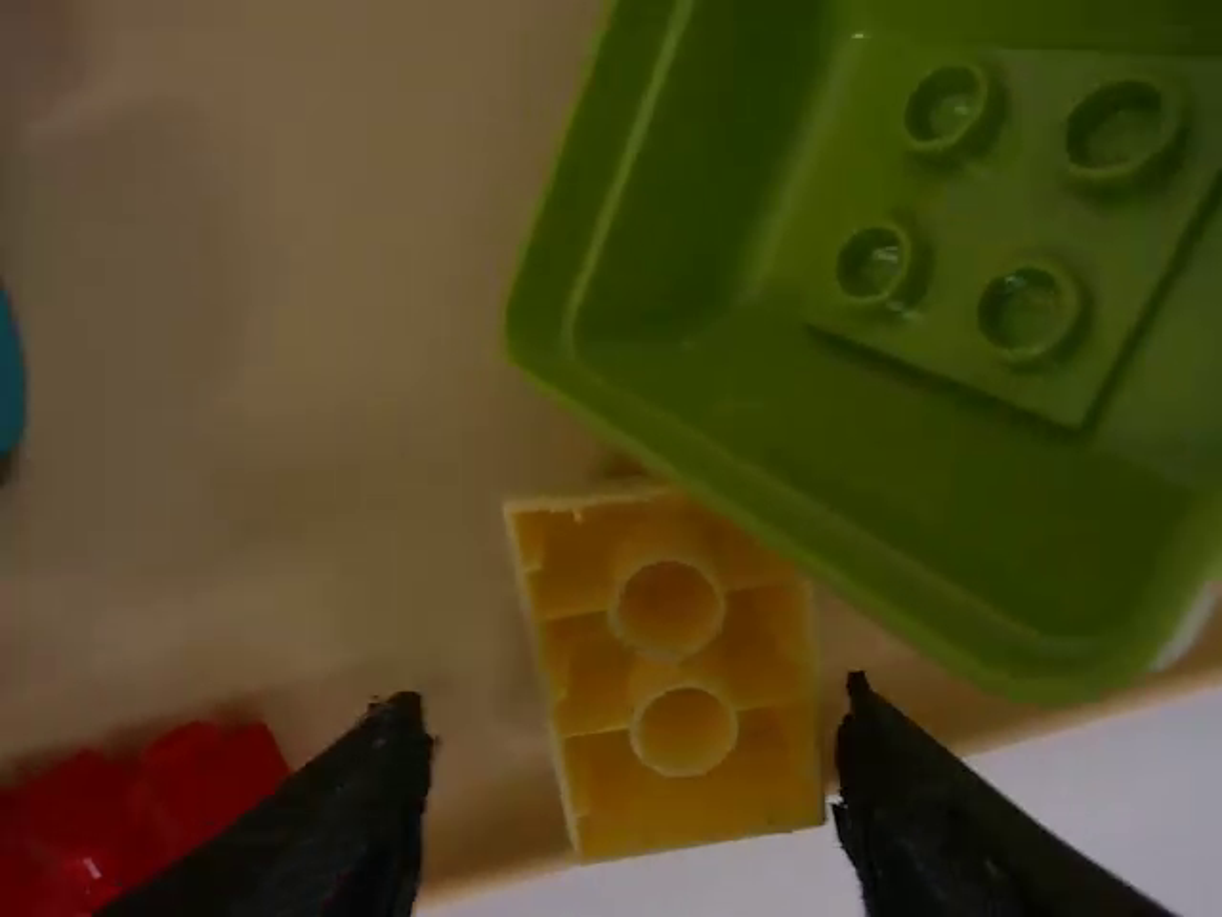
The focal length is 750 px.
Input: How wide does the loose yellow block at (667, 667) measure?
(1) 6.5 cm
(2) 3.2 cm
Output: (2) 3.2 cm
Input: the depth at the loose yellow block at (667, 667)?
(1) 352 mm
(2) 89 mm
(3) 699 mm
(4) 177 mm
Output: (2) 89 mm
